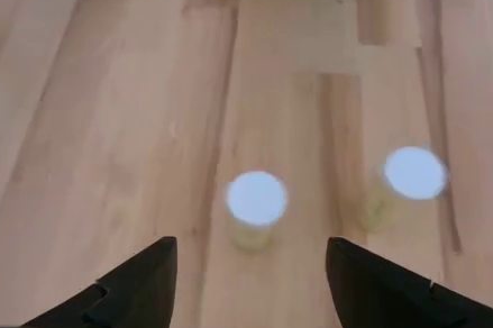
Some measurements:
Forward gap along the gripper's pointing direction between gripper tips and the white cap near (x=255, y=191)? Give it in cm. Answer in a sentence. -> In the pointing direction, the distance still to close between the jaws and the white cap near (x=255, y=191) is 5.7 cm.
